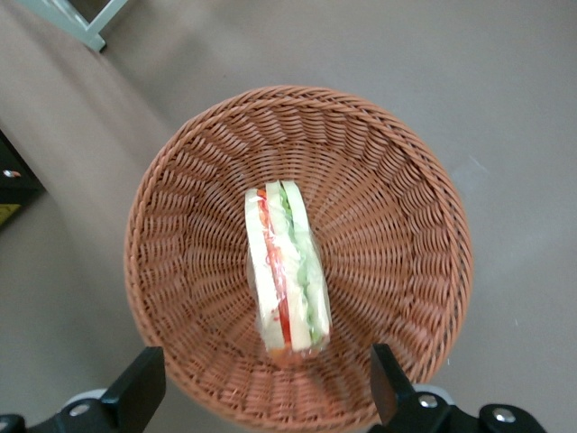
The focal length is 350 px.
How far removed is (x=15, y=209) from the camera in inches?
14.77

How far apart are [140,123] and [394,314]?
31.7 centimetres

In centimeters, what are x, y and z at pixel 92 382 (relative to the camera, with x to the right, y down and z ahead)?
(-21.7, 17.5, 37.9)

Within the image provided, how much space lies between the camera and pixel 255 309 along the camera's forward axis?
336 mm

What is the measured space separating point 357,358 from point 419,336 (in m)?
0.063

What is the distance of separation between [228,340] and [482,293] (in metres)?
0.247

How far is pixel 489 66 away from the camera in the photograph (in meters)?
0.318

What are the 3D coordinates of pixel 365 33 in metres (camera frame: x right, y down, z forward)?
(0.071, -0.178, 0.330)

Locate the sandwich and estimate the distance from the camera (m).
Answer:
(286, 271), 0.247 m

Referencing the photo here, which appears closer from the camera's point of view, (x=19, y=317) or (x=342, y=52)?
(x=342, y=52)

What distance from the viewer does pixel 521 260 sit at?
32.1cm

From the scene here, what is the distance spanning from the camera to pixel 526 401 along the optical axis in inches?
12.78

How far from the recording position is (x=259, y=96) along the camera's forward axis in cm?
28.8

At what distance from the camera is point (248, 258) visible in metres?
0.277

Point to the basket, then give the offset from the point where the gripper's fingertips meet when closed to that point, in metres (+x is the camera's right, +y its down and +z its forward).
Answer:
(397,180), offset (0.105, -0.088, 0.143)

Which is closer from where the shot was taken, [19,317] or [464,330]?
[464,330]

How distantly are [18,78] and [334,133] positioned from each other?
348 mm

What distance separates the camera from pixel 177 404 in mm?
367

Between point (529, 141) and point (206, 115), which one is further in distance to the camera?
point (529, 141)
